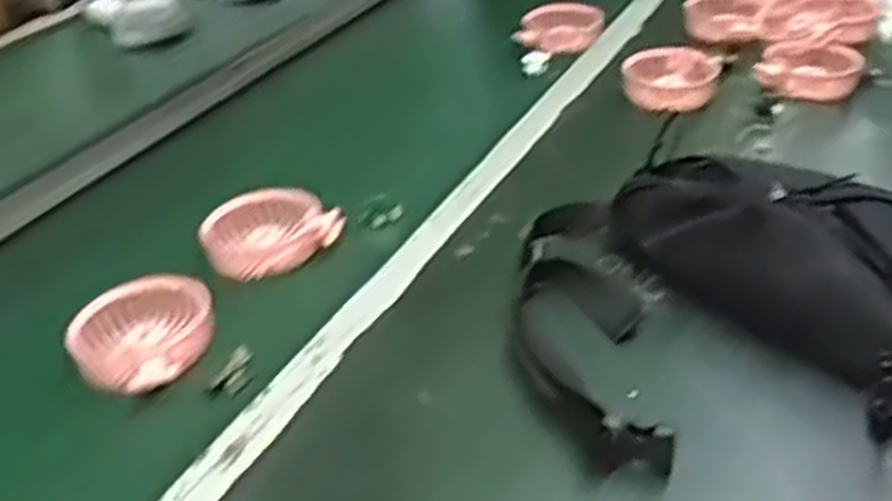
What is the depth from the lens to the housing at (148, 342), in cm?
65.7
